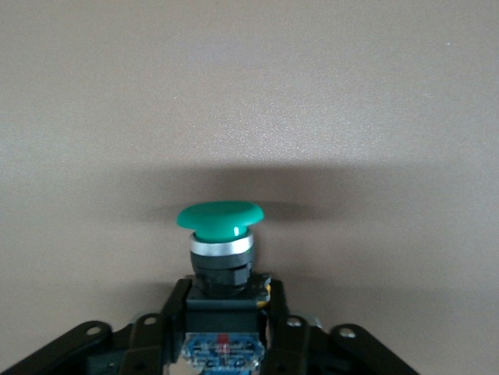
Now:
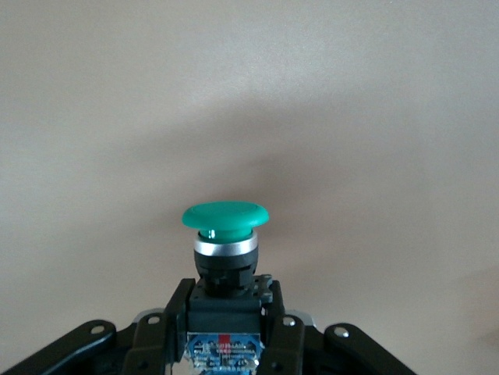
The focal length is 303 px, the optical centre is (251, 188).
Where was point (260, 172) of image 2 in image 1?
[140, 261]
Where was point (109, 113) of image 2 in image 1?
out of view
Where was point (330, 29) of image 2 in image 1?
[324, 57]
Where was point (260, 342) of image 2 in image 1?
moved
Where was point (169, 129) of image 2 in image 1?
[19, 138]
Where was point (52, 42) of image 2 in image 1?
out of view
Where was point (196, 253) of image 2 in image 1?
moved
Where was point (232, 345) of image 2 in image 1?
moved
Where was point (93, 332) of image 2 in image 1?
on the gripper
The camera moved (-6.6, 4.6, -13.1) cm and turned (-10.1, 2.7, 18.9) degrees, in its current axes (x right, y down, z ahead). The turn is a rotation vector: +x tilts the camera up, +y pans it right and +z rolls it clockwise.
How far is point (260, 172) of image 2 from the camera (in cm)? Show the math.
Match in image 1: (140, 261)
Lens distortion: small
Without the rotation = (140, 261) rotated by (10.1, -2.7, -18.9) degrees = (149, 241)
Disparity in x = 149 - 260 = -111 px
Pixels from centre = 149 - 251 = -102 px
Depth = (focal length × move right - pixels from centre × move ahead) / disparity = (303 × (-6.6) - (-102) × (-13.1)) / (-111) = (-1999.8 - 1336.2) / (-111) = -3336 / (-111) = 30.1 cm
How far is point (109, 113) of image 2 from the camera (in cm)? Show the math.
Match in image 1: out of view, so can't triangulate
Estimated depth ≈ 28.4 cm
